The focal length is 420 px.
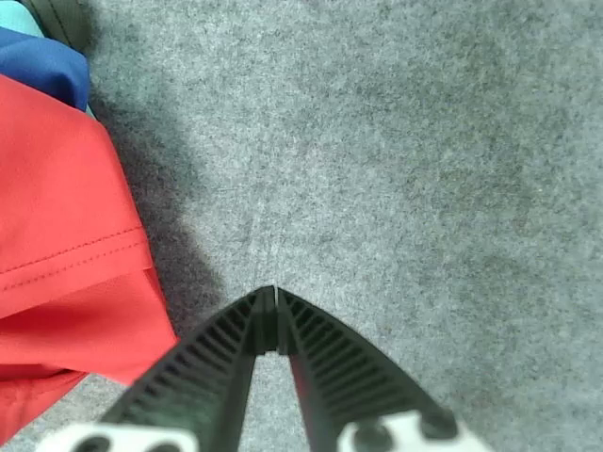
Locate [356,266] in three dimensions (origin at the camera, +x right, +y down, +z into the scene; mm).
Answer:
(31, 22, 234)

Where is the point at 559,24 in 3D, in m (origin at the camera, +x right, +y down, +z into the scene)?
(0.127, -0.099, 0.208)

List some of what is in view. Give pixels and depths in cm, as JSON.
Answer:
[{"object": "dark blue garment", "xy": [38, 61], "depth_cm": 16.5}, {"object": "red fabric shirt", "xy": [57, 217], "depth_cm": 16.3}]

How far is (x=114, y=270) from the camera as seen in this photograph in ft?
0.563

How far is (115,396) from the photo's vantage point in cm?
25.2

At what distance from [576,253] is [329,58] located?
17.0 centimetres

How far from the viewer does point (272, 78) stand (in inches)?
8.31

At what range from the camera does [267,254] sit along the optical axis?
23.2 cm

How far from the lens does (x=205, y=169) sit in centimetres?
22.1

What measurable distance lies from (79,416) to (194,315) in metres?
0.097

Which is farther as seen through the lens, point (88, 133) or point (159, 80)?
point (159, 80)

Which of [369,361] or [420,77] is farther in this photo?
[420,77]

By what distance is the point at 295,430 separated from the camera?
10.07 inches

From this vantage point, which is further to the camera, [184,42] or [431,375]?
[431,375]

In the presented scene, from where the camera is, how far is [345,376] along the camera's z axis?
8.7cm

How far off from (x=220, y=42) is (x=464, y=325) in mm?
200

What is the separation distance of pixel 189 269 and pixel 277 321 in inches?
4.97

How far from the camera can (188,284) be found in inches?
9.28
